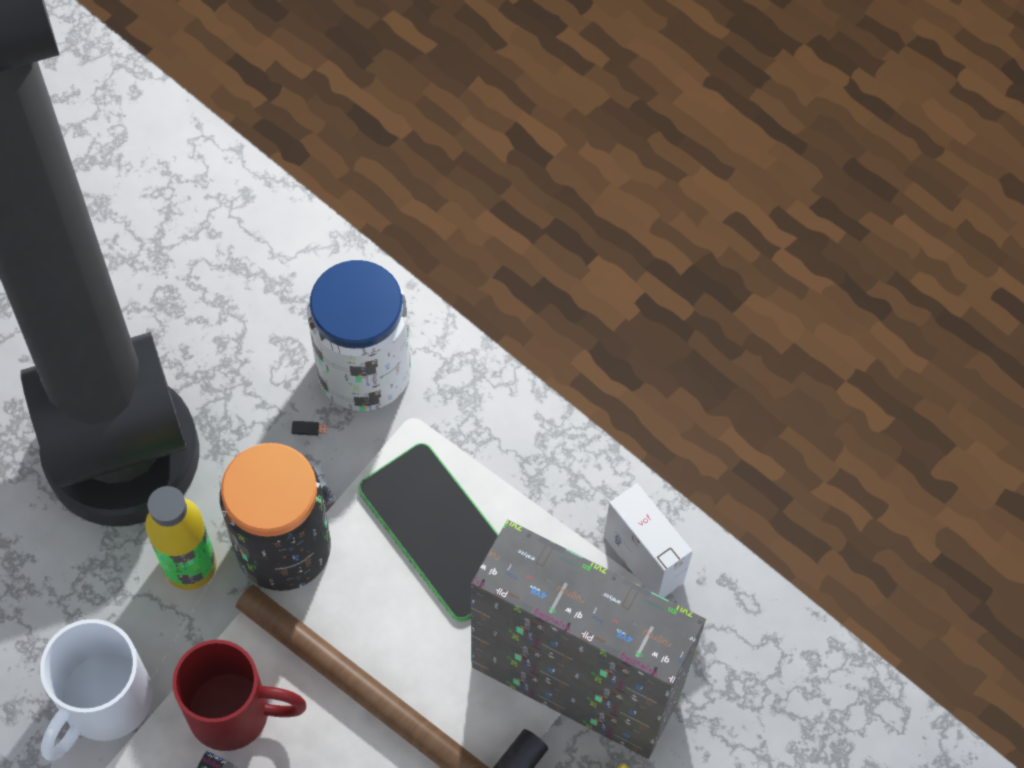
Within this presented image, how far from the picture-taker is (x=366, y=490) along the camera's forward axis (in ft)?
6.012

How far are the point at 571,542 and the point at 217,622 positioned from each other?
1.027ft

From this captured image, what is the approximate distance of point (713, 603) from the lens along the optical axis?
1807 mm

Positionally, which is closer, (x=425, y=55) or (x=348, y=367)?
(x=348, y=367)

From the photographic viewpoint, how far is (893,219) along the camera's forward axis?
9.460ft

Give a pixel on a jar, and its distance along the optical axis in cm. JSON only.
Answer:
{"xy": [275, 516], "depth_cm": 167.3}

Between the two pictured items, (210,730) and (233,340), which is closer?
(210,730)

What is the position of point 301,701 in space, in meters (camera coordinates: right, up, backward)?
(-0.171, -0.257, -1.696)

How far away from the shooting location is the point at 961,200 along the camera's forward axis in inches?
114.07

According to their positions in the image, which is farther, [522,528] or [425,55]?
[425,55]

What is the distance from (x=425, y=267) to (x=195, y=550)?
1.159 m

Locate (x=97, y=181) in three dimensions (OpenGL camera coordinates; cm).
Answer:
(-39.0, 19.0, -196.6)

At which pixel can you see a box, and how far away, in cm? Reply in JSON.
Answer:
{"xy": [647, 542], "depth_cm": 173.8}

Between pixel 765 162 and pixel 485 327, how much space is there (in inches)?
18.38

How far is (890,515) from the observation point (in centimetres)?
270.7

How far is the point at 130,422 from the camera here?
1715 mm

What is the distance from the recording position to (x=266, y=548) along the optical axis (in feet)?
5.567

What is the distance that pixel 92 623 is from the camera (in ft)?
5.571

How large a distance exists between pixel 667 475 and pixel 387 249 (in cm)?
49.7
